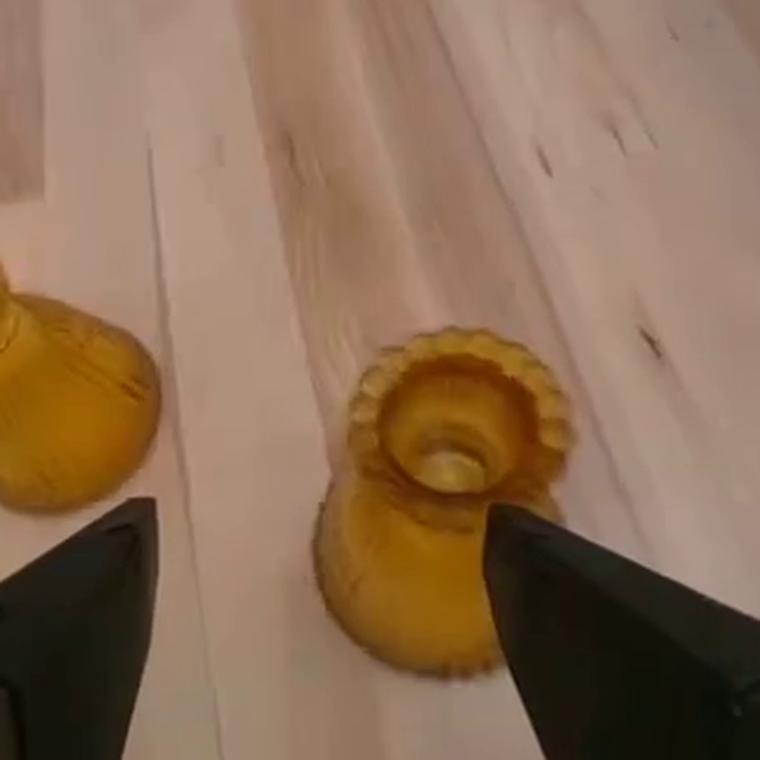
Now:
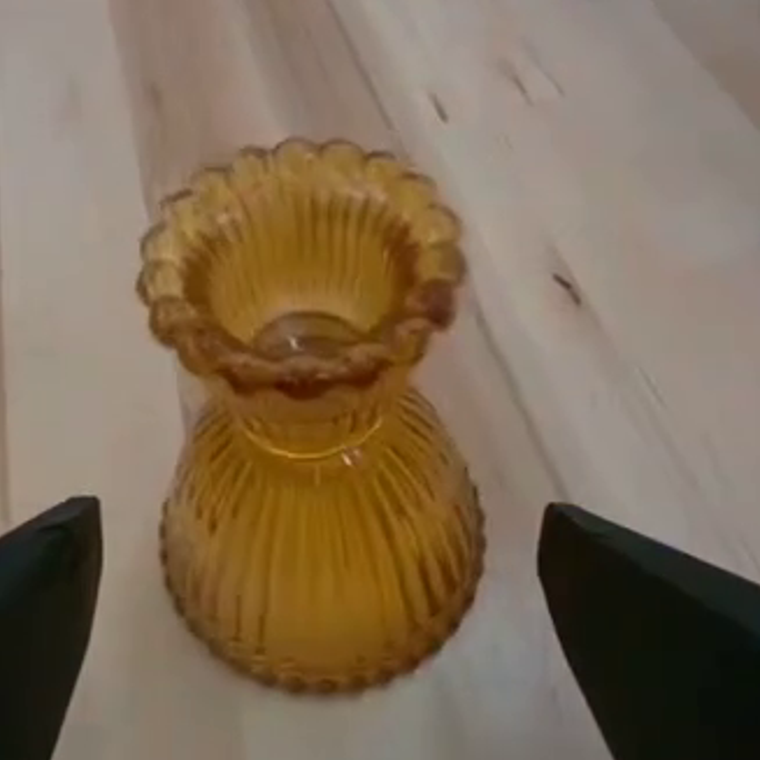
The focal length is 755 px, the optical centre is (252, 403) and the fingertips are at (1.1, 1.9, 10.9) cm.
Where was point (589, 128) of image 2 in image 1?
[680, 185]
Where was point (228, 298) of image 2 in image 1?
[398, 433]
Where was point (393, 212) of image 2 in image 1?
[522, 384]
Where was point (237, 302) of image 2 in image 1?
[403, 430]
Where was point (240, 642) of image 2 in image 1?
[379, 639]
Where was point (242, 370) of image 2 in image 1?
[406, 488]
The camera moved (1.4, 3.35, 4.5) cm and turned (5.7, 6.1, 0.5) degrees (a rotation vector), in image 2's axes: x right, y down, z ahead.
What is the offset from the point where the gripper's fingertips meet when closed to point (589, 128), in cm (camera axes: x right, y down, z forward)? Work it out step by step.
In image 1: (680, 185)
Lens distortion: small
Corrected for the turn = (680, 185) rotated by (-5.7, -6.1, -0.5) degrees = (570, 270)
Disparity in y = 270 − 128 = 142 px
Pixels from centre = 270 − 403 = -133 px
Depth = (focal length × move down − pixels from centre × move ahead) / disparity = (755 × 3.35 − (-133) × 4.5) / 142 = (2529.25 − (-598.5)) / 142 = 3127.75 / 142 = 22.0 cm
Right of the camera = (x − centre x) × depth / focal length = (589 − 252) × 22.0 / 755 = 9.8 cm
Down from the camera = (y − centre y) × depth / focal length = (128 − 403) × 22.0 / 755 = -8.0 cm
Offset = (right, down, depth) − fingertips = (9.8, -8.0, 22.0) − (1.1, 1.9, 10.9) = (8.7, -9.9, 11.1) cm
If I closed now, would that point be between the fingertips? no
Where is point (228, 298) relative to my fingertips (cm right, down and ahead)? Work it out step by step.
In image 1: (398, 433)
Lens distortion: small
Corrected for the turn = (398, 433) rotated by (-5.7, -6.1, -0.5) degrees = (317, 507)
Disparity in y = 507 − 298 = 209 px
Pixels from centre = 507 − 403 = 104 px
Depth = (focal length × move down − pixels from centre × move ahead) / disparity = (755 × 3.35 − 104 × 4.5) / 209 = (2529.25 − 468) / 209 = 2061.25 / 209 = 9.9 cm
Right of the camera = (x − centre x) × depth / focal length = (228 − 252) × 9.9 / 755 = -0.3 cm
Down from the camera = (y − centre y) × depth / focal length = (298 − 403) × 9.9 / 755 = -1.4 cm
Offset = (right, down, depth) − fingertips = (-0.3, -1.4, 9.9) − (1.1, 1.9, 10.9) = (-1.4, -3.3, -1.0) cm
If I closed now, would that point be between the fingertips? no
